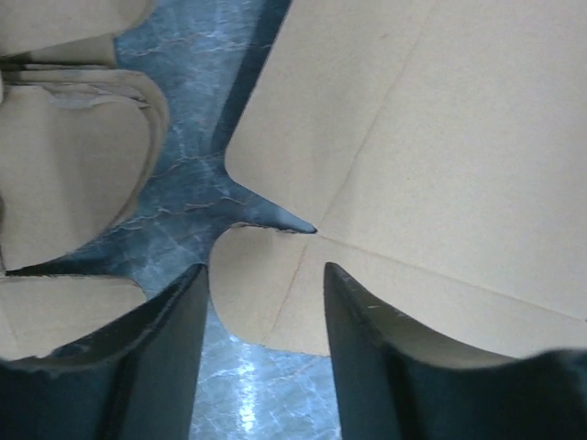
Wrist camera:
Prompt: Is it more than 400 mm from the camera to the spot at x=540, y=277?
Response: No.

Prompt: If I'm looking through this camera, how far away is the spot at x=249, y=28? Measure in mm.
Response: Its depth is about 137 mm.

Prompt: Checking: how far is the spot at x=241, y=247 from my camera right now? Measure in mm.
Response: 170 mm or so.

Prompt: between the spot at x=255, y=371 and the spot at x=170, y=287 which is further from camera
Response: The spot at x=255, y=371, I'd say.

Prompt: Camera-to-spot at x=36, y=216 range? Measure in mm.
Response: It's 113 mm away.

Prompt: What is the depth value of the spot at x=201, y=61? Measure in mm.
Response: That's 135 mm.

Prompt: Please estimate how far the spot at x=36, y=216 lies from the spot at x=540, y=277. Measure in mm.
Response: I'd say 237 mm.

